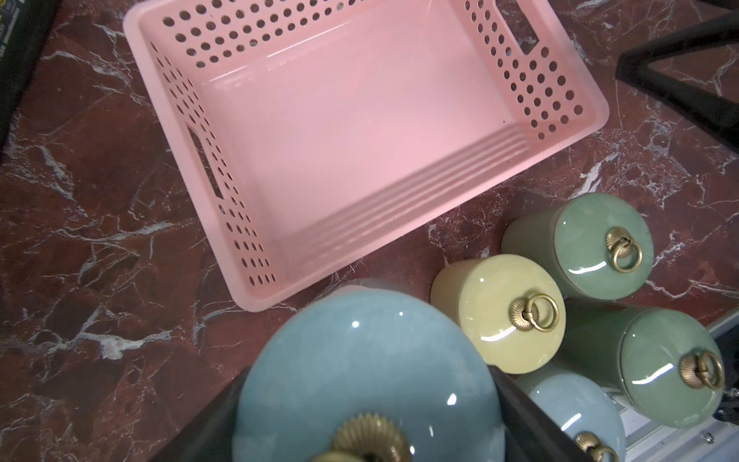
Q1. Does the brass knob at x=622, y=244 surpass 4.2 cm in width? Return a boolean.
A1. false

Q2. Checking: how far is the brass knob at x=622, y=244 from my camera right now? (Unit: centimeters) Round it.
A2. 19 cm

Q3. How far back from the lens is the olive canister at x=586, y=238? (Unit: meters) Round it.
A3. 0.20 m

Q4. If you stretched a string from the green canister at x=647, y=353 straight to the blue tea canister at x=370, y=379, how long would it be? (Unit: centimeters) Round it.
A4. 25 cm

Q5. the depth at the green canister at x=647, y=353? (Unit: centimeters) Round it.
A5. 19 cm

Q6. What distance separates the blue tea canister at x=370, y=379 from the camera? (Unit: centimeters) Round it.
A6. 7 cm

